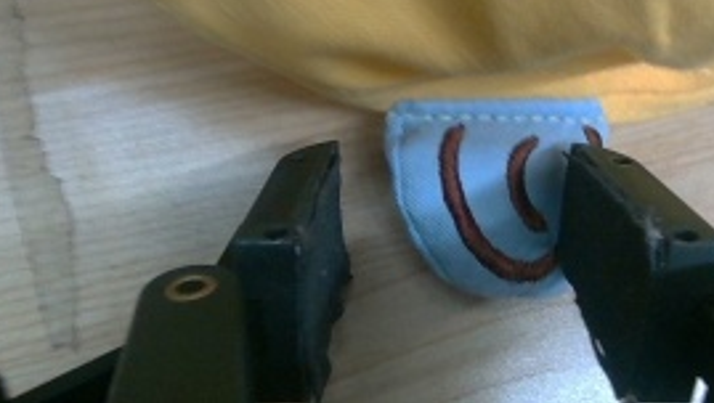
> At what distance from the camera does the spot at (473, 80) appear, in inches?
3.8 in
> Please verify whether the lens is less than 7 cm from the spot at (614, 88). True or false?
False
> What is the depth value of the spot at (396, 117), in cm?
10.1 cm
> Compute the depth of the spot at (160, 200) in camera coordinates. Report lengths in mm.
110 mm
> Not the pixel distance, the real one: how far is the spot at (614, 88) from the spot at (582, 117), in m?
0.013 m
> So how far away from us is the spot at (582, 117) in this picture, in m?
0.092 m
